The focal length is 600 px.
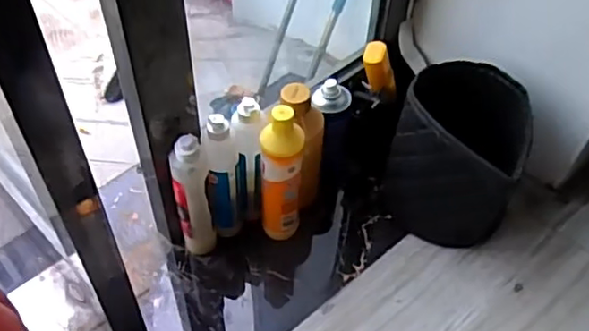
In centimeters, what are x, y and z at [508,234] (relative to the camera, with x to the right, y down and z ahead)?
(32.1, 10.8, 93.1)

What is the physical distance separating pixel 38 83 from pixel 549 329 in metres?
0.727

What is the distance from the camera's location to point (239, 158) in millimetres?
812

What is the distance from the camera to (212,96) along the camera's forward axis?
3.607 feet

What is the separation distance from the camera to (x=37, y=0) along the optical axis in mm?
1504

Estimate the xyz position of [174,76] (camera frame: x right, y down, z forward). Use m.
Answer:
(-0.143, -0.103, 0.702)

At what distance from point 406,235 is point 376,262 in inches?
2.83

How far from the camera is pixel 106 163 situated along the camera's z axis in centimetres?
102.8

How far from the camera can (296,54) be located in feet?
3.800

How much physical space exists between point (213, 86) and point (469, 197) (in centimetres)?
52.5

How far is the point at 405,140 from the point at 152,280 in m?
0.420

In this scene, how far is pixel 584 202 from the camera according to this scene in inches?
38.27

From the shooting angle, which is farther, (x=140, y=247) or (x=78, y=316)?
(x=140, y=247)

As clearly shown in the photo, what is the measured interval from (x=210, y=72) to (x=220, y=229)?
0.399 meters

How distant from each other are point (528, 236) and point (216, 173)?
0.487 m

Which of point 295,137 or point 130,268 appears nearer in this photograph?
point 295,137

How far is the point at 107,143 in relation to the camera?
1081mm

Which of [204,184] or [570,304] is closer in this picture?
[204,184]

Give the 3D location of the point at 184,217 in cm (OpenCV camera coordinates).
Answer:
(-15.6, 7.5, 82.3)

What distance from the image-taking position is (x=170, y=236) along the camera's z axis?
2.905 feet

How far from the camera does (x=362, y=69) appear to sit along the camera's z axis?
0.969m
